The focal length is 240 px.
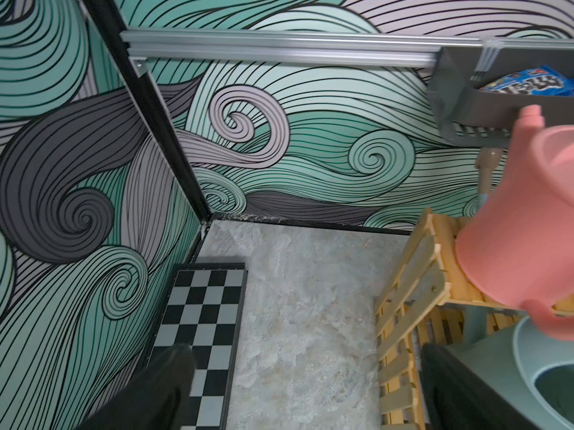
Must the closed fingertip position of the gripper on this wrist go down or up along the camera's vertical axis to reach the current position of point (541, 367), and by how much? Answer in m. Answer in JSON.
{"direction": "down", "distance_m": 0.088}

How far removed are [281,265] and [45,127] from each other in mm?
432

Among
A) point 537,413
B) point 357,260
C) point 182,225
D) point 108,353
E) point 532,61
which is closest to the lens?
point 537,413

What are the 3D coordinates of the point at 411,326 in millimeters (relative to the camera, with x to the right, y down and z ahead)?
(154, 130, 285)

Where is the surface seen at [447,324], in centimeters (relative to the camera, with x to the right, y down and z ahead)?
(31.6, 20.3, 44.9)

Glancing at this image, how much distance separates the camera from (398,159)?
49.5 cm

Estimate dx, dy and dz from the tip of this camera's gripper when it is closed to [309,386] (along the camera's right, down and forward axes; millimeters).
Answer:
(33, 231, 325)

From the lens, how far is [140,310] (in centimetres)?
51.7

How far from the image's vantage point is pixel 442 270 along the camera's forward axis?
0.741ft

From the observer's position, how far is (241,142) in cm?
53.3

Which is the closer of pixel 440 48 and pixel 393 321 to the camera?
pixel 440 48

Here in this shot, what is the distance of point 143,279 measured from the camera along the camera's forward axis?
51.9cm

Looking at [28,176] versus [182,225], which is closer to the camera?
[28,176]

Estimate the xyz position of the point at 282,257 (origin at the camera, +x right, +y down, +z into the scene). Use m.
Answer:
(-0.010, 0.096, 0.583)

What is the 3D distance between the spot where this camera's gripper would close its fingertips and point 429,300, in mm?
207

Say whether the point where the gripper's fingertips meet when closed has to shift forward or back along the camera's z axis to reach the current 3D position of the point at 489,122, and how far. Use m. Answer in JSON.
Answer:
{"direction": "forward", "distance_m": 0.161}

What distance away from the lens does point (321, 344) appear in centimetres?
45.8

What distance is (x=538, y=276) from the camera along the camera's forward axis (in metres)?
0.176

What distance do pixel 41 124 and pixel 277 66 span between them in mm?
329

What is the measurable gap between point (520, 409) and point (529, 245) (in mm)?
178

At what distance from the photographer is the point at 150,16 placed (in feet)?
1.295

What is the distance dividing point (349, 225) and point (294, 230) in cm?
15.2

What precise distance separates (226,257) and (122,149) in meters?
0.289

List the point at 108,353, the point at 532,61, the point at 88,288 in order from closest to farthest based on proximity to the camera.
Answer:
the point at 532,61
the point at 88,288
the point at 108,353

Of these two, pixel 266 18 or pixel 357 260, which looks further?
pixel 357 260

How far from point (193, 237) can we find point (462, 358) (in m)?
0.638

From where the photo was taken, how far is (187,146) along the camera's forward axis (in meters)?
0.564
